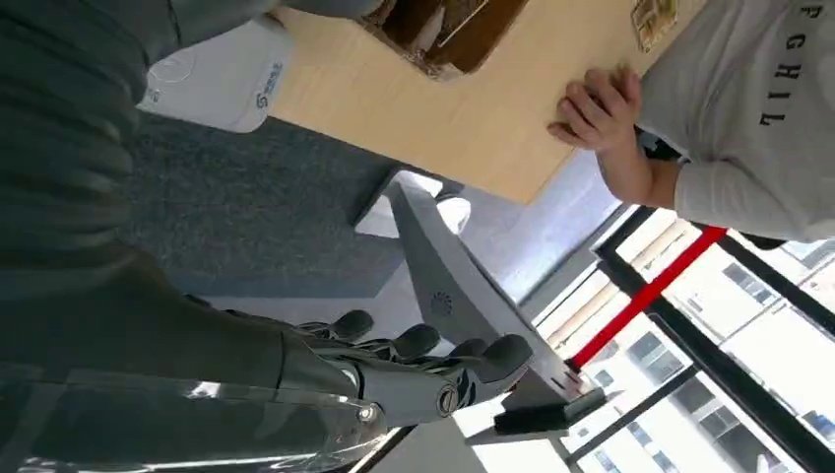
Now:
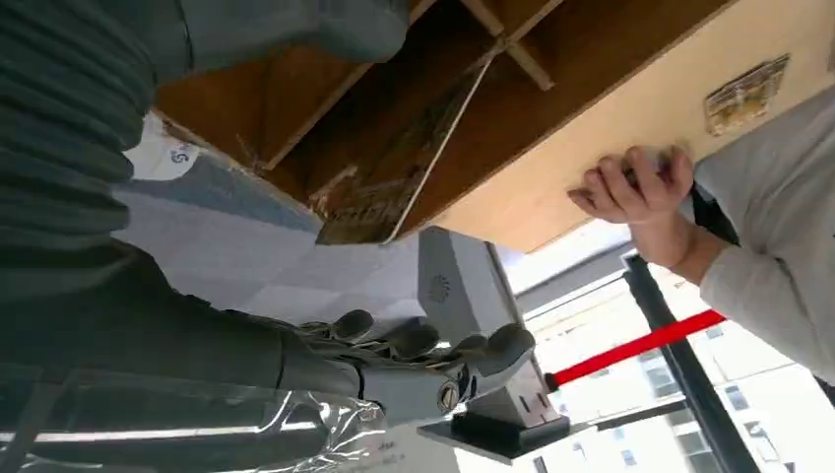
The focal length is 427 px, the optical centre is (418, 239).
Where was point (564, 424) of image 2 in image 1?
[599, 394]
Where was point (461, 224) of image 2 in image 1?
[469, 175]
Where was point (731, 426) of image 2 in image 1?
[743, 374]
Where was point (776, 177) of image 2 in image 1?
[700, 93]
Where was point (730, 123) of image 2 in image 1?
[654, 36]
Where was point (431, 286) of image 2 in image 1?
[432, 301]
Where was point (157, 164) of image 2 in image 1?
[243, 110]
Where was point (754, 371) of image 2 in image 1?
[743, 316]
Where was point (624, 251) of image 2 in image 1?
[591, 244]
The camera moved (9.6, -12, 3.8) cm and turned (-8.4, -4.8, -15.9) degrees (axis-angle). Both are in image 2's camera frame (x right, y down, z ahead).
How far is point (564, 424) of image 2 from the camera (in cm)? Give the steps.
Same point in image 1: (599, 394)
Lens distortion: small
With the camera's turn undone = (599, 394) rotated by (8.4, 4.8, 15.9) degrees = (591, 378)
Shift in y = 378 − 424 = -46 px
Pixels from centre = 378 − 239 = 139 px
Depth = (focal length × move down − pixels from centre × move ahead) ÷ shift = (427 × (-12) − 139 × 3.8) ÷ (-46) = (-5124 − 528.2) ÷ (-46) = -5652.2 ÷ (-46) = 122.9 cm
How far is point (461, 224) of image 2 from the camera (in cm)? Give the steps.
Same point in image 1: (469, 175)
Lens distortion: small
With the camera's turn undone = (469, 175) rotated by (8.4, 4.8, 15.9) degrees = (533, 131)
Shift in y = 131 − 224 = -93 px
Pixels from centre = 131 − 239 = -108 px
Depth = (focal length × move down − pixels from centre × move ahead) ÷ shift = (427 × (-12) − (-108) × 3.8) ÷ (-93) = (-5124 − (-410.4)) ÷ (-93) = -4713.6 ÷ (-93) = 50.7 cm
